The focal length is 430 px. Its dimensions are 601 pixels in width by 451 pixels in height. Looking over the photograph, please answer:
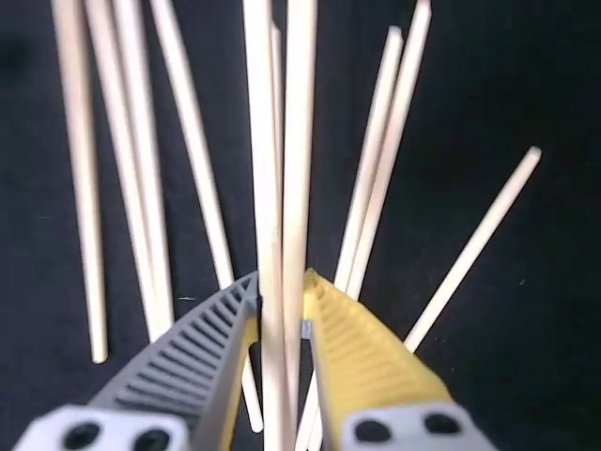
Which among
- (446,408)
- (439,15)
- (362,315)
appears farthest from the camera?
(439,15)

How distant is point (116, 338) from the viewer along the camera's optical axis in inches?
7.86

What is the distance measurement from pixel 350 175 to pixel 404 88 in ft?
0.12

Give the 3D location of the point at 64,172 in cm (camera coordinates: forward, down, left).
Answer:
(18.3, -2.0, 9.6)

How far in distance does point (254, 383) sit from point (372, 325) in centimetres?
10.0

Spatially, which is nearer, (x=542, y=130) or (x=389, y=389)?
(x=389, y=389)

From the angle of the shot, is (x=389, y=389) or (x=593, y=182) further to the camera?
(x=593, y=182)

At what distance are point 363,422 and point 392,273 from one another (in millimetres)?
111

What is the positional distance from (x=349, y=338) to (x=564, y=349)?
0.13 metres

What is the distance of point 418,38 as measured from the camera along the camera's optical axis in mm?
157

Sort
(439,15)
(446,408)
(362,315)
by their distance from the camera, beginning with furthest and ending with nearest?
(439,15) > (362,315) > (446,408)

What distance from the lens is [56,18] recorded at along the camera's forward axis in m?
0.17

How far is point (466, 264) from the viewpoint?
0.17 m

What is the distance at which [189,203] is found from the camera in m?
0.18

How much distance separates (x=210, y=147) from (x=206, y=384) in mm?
108

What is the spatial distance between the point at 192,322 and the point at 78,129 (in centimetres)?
11.3

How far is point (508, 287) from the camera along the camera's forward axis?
177 millimetres

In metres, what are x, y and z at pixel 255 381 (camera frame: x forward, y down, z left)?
(0.188, 0.072, 0.015)

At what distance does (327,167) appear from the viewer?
0.561 feet

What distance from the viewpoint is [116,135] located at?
17.5cm

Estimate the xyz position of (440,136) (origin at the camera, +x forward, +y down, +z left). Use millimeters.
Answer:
(165, -32, -58)

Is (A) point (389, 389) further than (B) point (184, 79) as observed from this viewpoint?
No

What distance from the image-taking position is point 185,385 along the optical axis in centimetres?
8.5
